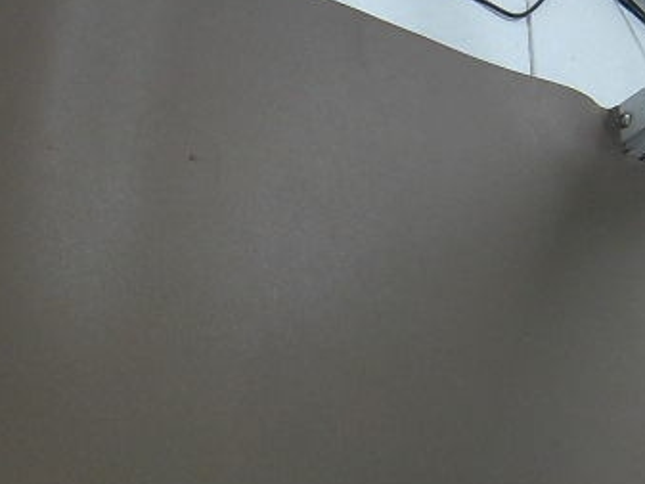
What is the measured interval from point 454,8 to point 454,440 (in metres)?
0.391

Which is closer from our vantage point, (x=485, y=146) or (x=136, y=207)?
(x=136, y=207)

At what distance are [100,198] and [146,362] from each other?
2.68 inches

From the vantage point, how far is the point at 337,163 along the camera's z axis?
0.412 meters

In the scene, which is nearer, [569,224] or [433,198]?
[433,198]

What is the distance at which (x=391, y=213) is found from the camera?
416mm

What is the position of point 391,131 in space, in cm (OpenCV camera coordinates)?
(3.3, -5.4, 43.7)

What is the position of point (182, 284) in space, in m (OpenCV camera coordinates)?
(-0.055, 0.017, 0.348)

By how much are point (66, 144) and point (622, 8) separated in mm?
580

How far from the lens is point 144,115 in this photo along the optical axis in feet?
1.217

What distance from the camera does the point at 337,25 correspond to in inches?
17.63

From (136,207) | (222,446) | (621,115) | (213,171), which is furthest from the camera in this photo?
(621,115)

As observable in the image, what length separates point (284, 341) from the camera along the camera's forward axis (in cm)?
36.0

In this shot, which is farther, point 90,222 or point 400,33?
point 400,33

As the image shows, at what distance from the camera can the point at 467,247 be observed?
1.412 ft

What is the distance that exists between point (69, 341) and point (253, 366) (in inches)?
2.86

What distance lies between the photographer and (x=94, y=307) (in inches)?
12.85

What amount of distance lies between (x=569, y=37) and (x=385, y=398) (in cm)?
45.4

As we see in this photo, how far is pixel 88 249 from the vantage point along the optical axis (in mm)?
334

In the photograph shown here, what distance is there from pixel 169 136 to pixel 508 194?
18.1cm

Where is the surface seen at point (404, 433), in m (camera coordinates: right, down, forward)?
(0.034, 0.080, 0.370)

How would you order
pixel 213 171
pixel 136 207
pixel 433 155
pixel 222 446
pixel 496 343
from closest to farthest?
pixel 222 446, pixel 136 207, pixel 213 171, pixel 496 343, pixel 433 155

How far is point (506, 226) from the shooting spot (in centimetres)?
44.9
